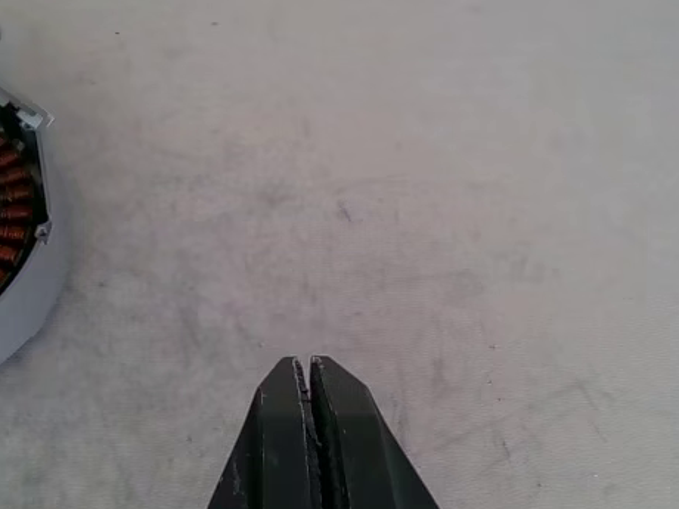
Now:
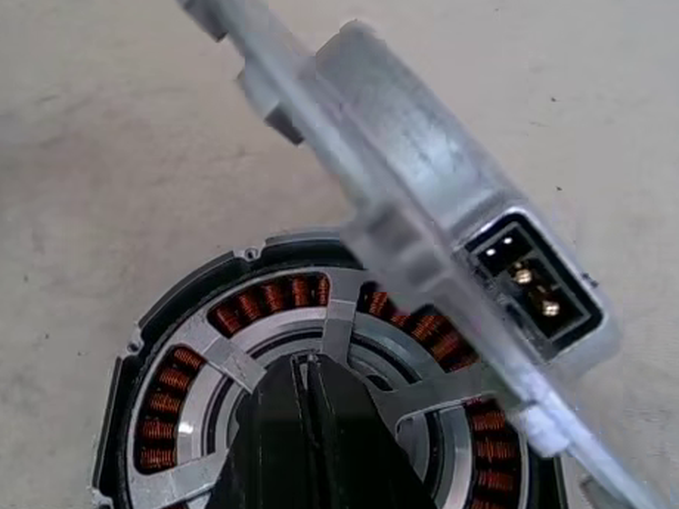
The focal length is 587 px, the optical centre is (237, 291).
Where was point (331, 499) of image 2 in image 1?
on the gripper
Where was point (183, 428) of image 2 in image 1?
out of view
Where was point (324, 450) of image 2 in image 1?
on the gripper
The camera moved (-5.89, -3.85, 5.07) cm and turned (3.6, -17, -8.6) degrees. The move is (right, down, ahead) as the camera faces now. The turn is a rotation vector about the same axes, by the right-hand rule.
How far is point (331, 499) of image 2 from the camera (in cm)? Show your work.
Same point in image 1: it moves with the camera, so can't triangulate
Depth by eye ≈ 6.5 cm
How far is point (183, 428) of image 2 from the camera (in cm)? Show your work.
Same point in image 1: out of view, so can't triangulate
Depth by eye ≈ 11.0 cm
